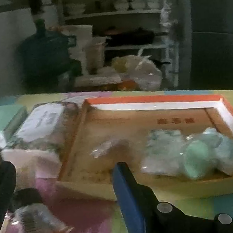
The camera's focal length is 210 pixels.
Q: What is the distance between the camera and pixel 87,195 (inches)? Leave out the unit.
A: 9.5
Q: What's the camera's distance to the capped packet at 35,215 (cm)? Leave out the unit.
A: 19.0
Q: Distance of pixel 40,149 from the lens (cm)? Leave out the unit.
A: 25.5
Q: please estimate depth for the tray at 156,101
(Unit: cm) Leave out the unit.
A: 42.8
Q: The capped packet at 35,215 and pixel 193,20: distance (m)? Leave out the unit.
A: 1.906
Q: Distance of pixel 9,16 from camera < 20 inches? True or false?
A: False
